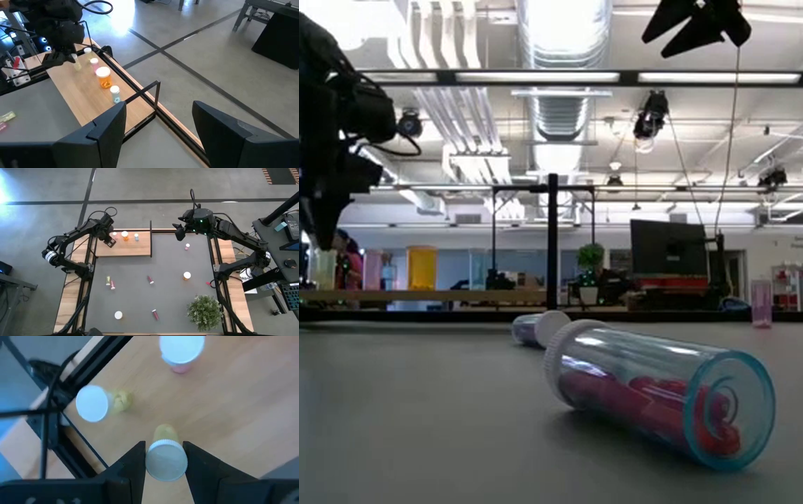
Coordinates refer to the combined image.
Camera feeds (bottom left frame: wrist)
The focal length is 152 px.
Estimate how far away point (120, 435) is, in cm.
17.9
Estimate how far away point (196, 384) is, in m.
0.152
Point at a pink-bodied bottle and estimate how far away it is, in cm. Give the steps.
Position in the image: (181, 350)
Edge pixels: (161, 355), (199, 355)
Size in the image = 199 - 161 = 38 px
Physical size ≈ 2.3 cm
Distance from the camera = focal length × physical size / size in the image = 152 × 2.3 / 38 = 9.2 cm
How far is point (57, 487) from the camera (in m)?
0.035
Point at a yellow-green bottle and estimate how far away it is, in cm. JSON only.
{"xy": [164, 458], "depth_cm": 9.1}
